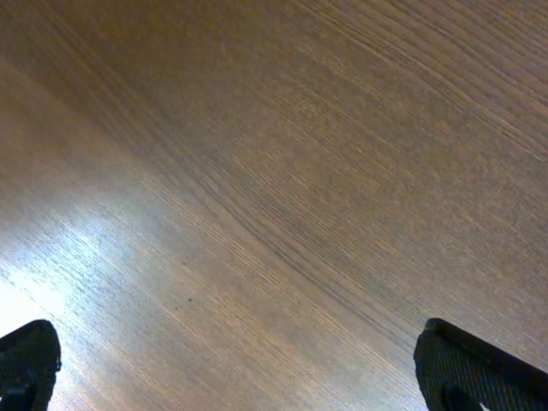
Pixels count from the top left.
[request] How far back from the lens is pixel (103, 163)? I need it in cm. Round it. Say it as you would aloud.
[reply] Thirty-three centimetres
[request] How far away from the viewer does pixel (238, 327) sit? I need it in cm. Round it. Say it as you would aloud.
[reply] Thirty-two centimetres
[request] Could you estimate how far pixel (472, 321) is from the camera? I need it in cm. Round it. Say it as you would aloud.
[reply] Twenty-eight centimetres
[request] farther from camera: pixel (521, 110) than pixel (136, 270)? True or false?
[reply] False
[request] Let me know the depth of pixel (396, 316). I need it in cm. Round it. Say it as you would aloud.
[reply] Twenty-nine centimetres
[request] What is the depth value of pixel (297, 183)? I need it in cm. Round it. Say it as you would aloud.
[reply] Twenty-nine centimetres
